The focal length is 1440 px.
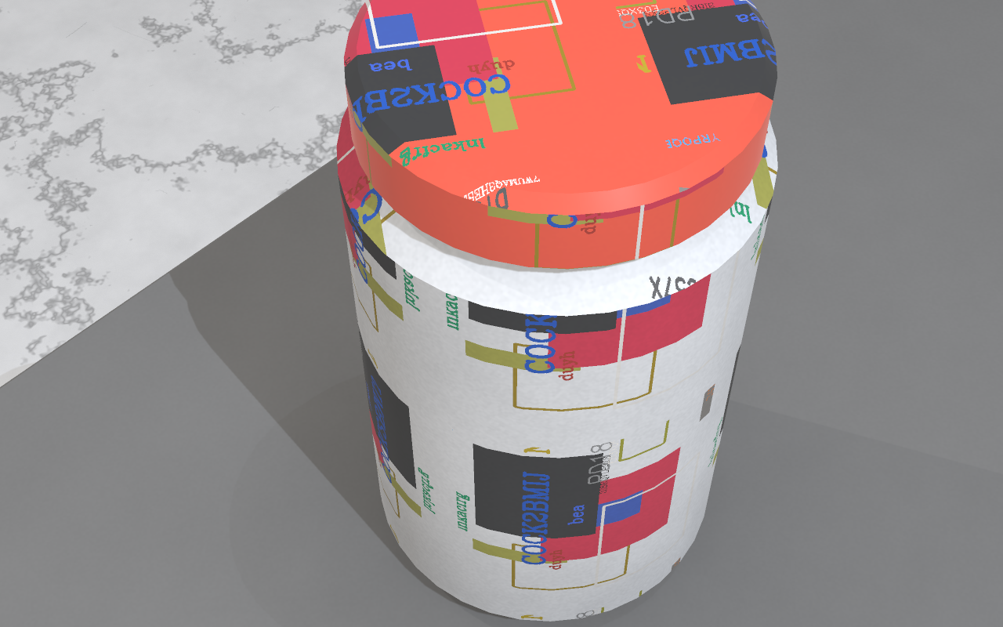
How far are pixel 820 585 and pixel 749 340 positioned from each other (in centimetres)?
6.2

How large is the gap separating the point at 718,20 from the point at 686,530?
0.106m

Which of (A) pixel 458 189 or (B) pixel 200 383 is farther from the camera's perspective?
(B) pixel 200 383

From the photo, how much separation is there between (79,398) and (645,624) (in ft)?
0.435

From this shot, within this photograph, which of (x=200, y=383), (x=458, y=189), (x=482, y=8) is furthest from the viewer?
(x=200, y=383)

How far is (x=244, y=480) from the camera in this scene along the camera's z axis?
0.992 ft

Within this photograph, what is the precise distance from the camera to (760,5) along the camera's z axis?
0.396 metres

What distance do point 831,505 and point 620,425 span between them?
0.091 meters

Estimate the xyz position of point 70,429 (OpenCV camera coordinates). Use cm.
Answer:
(-9.3, 2.5, 31.0)

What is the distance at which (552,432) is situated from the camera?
0.224m

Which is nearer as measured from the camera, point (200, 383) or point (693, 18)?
point (693, 18)

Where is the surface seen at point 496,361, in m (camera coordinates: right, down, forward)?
(-0.001, 0.007, 0.212)

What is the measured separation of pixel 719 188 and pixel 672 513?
8.3 centimetres

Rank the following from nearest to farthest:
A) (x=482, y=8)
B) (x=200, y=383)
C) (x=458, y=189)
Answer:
(x=458, y=189), (x=482, y=8), (x=200, y=383)

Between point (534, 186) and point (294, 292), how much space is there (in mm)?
155

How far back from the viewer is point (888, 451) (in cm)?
30.6

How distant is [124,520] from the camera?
296mm

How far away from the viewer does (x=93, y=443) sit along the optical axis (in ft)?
1.011

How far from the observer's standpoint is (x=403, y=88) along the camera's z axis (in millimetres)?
200

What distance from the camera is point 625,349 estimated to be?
0.687 ft

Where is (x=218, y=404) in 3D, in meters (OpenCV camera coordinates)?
(-0.062, 0.020, 0.314)

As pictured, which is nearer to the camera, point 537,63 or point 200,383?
point 537,63

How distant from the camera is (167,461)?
305 mm
